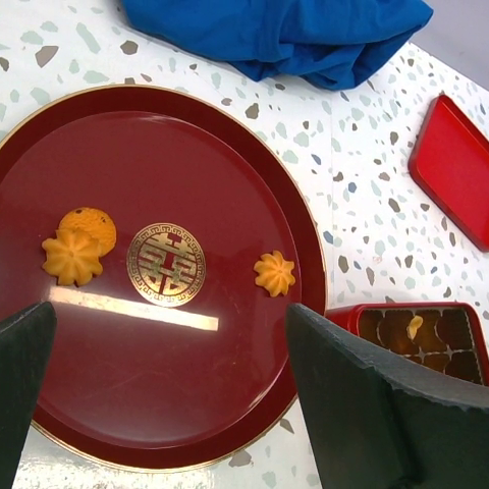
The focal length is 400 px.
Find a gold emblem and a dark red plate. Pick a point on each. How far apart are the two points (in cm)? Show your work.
Gold emblem: at (165, 254), depth ≈ 33.0 cm
Dark red plate: at (154, 386), depth ≈ 29.8 cm
Gap across the image ≈ 9.9 cm
Depth gap = 33.0 - 29.8 = 3.2 cm
Distance = sqrt(gap across the image^2 + depth gap^2) = sqrt(9.9^2 + 3.2^2) = 10.4 cm
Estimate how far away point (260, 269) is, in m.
0.363
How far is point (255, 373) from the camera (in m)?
0.339
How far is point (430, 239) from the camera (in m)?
0.503
